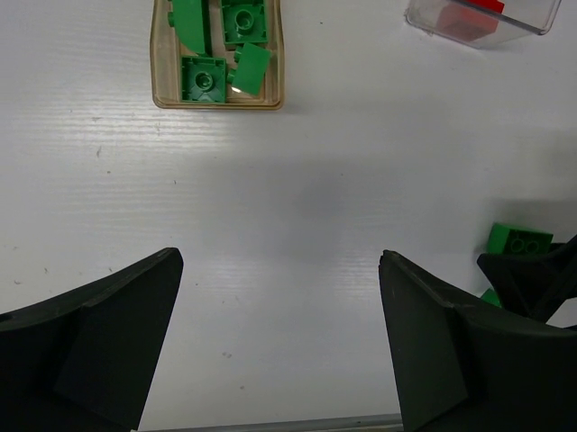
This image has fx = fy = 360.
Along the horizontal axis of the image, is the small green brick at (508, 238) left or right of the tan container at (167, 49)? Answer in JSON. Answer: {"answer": "right"}
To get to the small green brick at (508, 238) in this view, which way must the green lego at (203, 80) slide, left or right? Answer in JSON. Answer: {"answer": "right"}
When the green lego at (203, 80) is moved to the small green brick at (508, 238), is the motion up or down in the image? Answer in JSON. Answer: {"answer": "down"}
